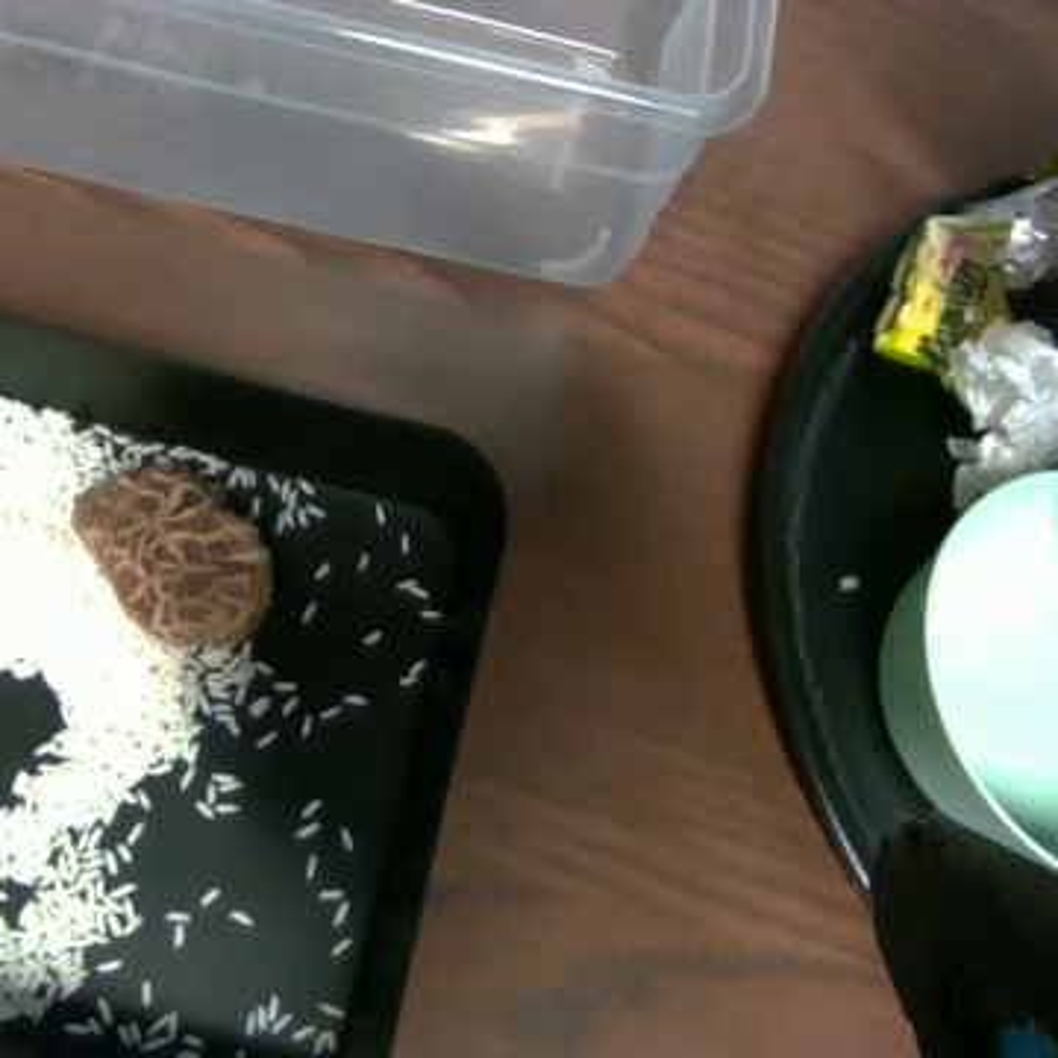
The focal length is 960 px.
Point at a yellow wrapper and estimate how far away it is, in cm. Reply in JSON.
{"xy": [947, 277], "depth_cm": 32.2}
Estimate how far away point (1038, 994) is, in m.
0.072
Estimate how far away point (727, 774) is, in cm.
29.0
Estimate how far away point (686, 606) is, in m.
0.306
